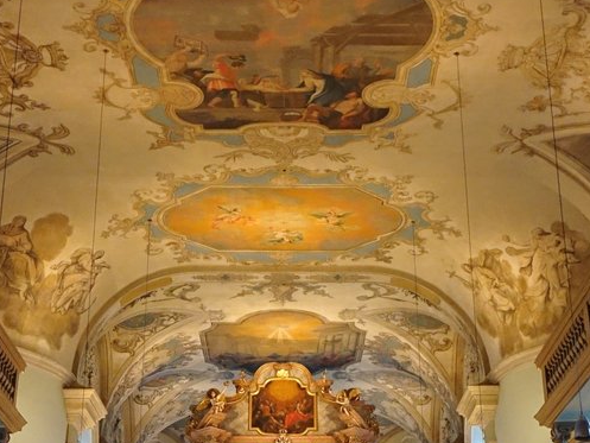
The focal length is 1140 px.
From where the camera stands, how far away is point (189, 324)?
2717 centimetres

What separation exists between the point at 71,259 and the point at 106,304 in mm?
2147

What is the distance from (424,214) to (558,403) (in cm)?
495

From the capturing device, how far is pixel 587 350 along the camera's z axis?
16.5m

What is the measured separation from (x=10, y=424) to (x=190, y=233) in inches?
225

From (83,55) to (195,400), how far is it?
1837cm

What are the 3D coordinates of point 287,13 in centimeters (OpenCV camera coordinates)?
(-9, -282, 1598)

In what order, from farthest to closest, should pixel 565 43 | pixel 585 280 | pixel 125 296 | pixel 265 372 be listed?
1. pixel 265 372
2. pixel 125 296
3. pixel 585 280
4. pixel 565 43

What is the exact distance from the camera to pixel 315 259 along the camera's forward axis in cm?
2398

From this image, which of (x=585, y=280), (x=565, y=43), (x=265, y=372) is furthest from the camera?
(x=265, y=372)

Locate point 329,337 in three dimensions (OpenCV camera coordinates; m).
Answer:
(0.88, 2.99, 29.13)

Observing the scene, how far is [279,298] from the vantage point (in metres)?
26.1

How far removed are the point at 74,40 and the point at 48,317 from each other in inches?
311

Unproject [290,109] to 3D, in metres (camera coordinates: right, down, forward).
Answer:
(-0.07, -1.76, 18.44)

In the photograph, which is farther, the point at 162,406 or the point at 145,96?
the point at 162,406

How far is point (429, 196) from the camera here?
68.8 feet

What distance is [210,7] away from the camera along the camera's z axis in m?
15.8

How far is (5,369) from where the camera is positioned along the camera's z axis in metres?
18.8

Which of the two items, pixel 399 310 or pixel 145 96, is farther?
pixel 399 310

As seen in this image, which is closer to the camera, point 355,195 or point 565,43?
point 565,43

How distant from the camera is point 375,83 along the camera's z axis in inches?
693

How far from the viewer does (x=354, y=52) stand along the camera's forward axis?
16867 mm

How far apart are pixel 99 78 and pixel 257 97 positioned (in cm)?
245
